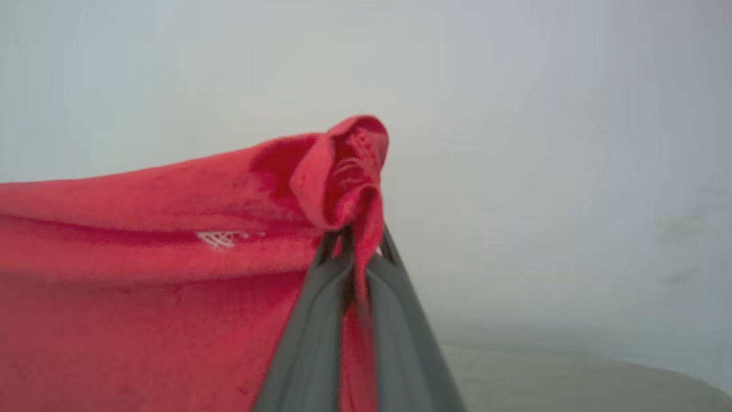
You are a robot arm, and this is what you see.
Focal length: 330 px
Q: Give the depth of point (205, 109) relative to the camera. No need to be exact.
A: Around 513 mm.
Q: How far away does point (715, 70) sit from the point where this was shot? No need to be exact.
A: Estimated at 391 mm.
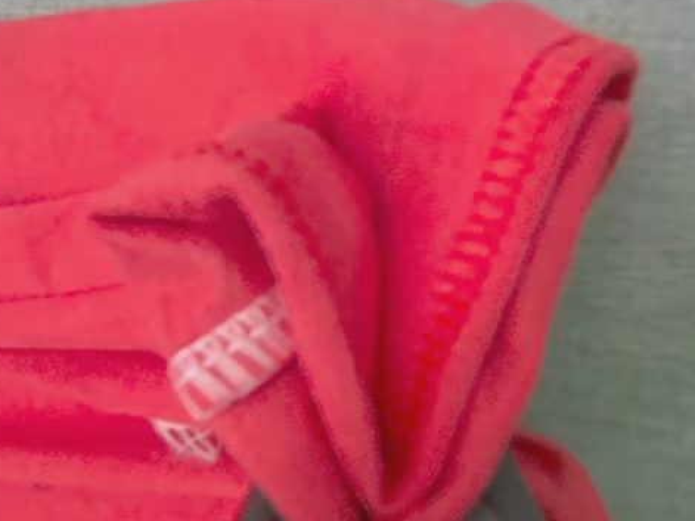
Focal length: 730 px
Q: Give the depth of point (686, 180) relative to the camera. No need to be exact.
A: Around 110 mm.
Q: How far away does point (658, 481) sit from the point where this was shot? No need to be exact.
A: Estimated at 113 mm.
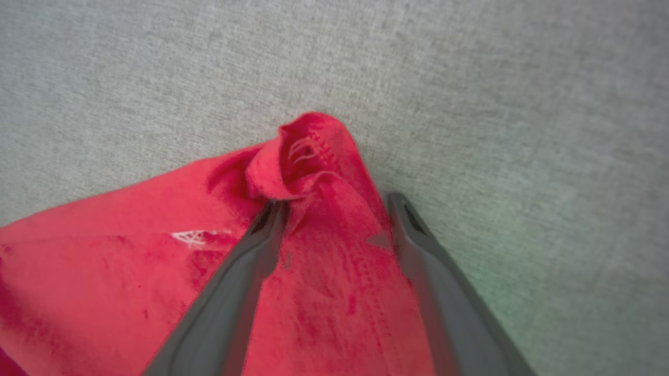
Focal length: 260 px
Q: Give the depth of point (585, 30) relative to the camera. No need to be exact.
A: Around 77 mm.
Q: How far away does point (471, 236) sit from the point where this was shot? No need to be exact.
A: Estimated at 88 mm.
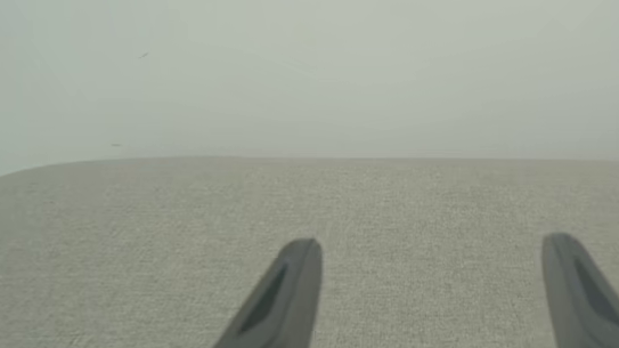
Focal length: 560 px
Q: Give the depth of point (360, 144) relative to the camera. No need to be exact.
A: Around 703 mm.
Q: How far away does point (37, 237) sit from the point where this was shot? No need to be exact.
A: Estimated at 427 mm.
